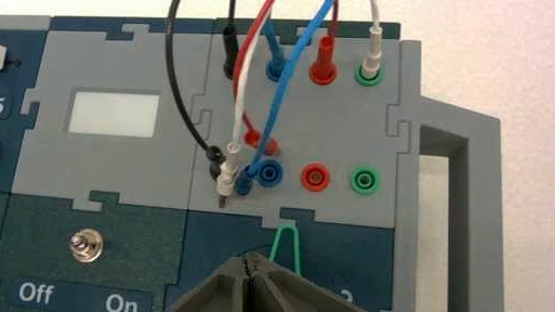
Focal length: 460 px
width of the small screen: 2.5 cm
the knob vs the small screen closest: the knob
